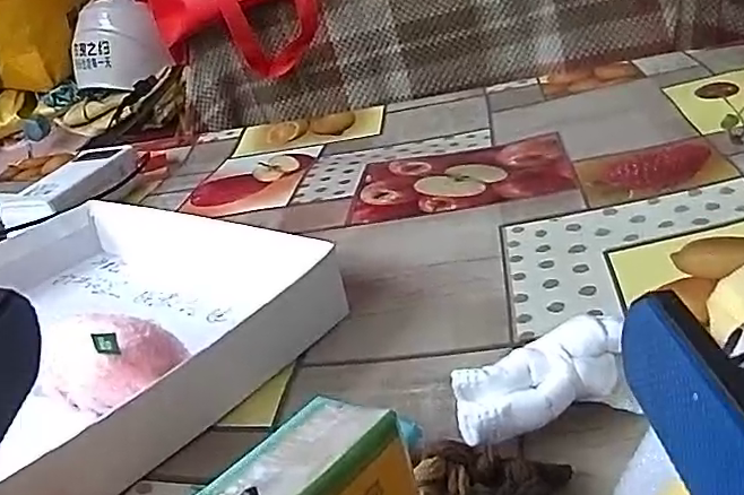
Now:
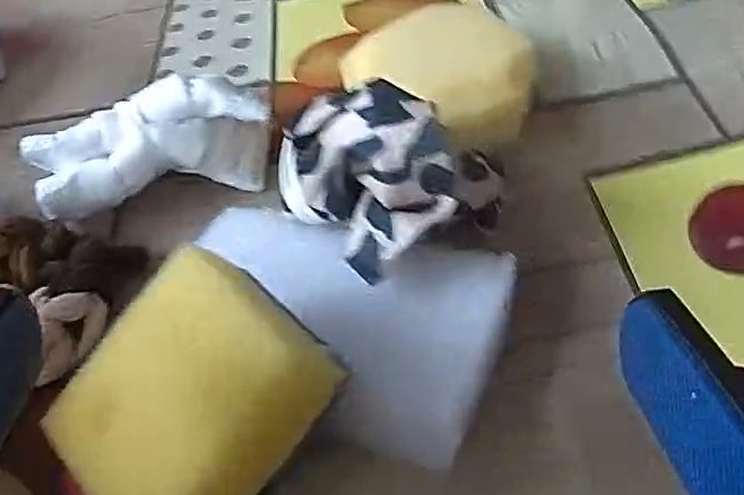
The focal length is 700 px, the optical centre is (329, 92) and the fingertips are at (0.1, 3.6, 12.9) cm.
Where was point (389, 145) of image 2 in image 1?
out of view
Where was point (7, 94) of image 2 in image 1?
[359, 330]
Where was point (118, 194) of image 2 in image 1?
[544, 419]
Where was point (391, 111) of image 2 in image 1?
out of view
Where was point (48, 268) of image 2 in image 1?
[487, 484]
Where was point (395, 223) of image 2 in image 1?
out of view
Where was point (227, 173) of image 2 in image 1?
[629, 399]
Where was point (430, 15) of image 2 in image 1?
out of view
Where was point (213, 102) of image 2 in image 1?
[619, 339]
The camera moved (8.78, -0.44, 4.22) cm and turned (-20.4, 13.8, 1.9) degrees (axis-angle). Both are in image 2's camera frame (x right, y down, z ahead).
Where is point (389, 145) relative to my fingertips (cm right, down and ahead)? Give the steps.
Same point in image 1: out of view, so can't triangulate
Depth by eye ≈ 16.4 cm
Right of the camera = (x − centre x) × depth ÷ focal length = (389 − 329) × 16.4 ÷ 700 = 1.4 cm
Down from the camera = (y − centre y) × depth ÷ focal length = (145 − 92) × 16.4 ÷ 700 = 1.2 cm
From the fingertips = (right, down, depth) − fingertips = (1.4, 1.2, 16.4) − (0.1, 3.6, 12.9) = (1.3, -2.4, 3.5) cm
Between the fingers? no
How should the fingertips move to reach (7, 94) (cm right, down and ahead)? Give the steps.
Same point in image 1: (359, 330)
Lens distortion: too large to triangulate
Depth by eye ≈ 31.8 cm
Right of the camera ≈ -15.9 cm
Down from the camera ≈ 0.1 cm
From the fingertips = (right, down, depth) − fingertips = (-15.9, 0.1, 31.8) − (0.1, 3.6, 12.9) = (-16.0, -3.5, 18.9) cm
Between the fingers? no
